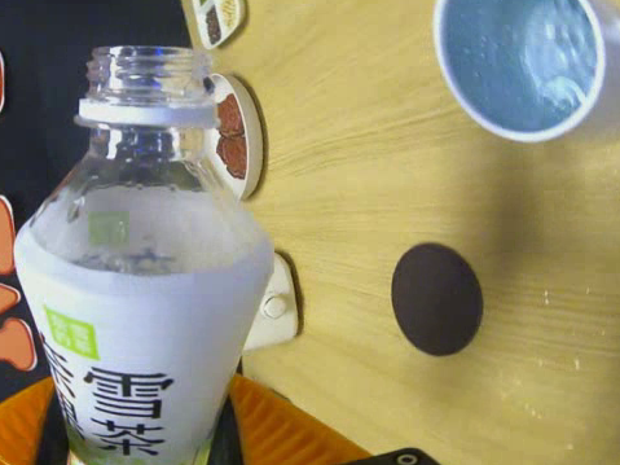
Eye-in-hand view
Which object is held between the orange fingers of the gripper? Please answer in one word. Bottle
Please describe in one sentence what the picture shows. An orange gripper holds an open plastic bottle with a white label above a light wooden surface, on which there are a dark round disc and a light-coloured cup.
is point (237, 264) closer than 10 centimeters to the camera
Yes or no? Yes
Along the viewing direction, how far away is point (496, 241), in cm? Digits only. 29.1
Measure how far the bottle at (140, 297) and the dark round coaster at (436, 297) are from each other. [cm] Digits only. 31.4
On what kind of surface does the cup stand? A light wooden surface
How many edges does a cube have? Twelve edges
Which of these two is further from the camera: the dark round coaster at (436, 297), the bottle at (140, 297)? dark round coaster
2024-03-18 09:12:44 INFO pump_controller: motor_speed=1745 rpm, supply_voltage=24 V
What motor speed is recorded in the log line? 1745 rpm
